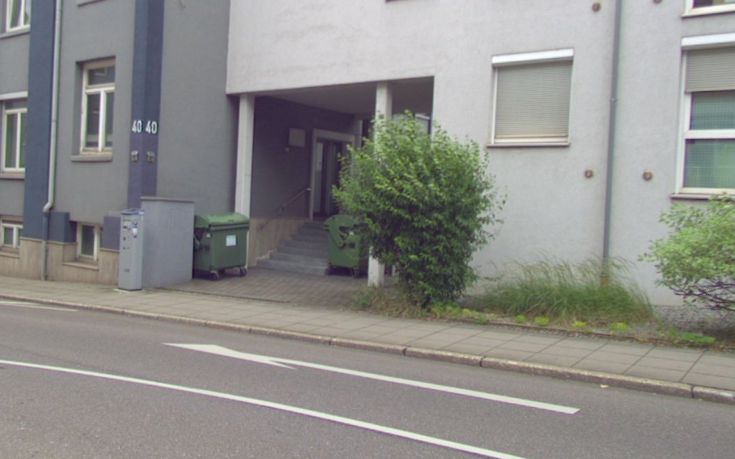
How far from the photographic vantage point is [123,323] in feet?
34.9

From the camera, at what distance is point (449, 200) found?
10.5 metres

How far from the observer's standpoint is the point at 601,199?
40.1ft

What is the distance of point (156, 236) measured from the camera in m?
14.2

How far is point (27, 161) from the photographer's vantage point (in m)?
19.0

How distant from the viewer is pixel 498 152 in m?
13.1

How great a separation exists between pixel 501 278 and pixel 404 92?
6.78 m

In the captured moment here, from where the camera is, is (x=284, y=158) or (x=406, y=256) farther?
(x=284, y=158)

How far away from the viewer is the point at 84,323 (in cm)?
1031

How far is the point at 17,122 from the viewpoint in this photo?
60.1 ft

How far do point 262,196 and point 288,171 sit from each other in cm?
126

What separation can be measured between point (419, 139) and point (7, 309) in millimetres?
7949

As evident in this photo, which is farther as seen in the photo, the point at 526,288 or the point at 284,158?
the point at 284,158

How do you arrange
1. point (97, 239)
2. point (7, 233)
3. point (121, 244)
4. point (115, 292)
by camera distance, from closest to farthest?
point (115, 292) < point (121, 244) < point (97, 239) < point (7, 233)

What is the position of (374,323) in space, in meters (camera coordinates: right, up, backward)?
(0.07, -1.36, -10.48)

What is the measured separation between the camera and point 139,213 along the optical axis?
45.0ft

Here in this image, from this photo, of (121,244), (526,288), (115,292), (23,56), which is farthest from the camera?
(23,56)

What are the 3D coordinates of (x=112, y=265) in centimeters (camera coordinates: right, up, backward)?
(-568, -81, -1477)

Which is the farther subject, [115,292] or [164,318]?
[115,292]

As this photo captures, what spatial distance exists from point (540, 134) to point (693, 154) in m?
2.33

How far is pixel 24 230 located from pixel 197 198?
16.0 feet

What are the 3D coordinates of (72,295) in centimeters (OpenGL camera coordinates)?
(-605, -135, -1349)

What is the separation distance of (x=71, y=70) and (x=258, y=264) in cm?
667
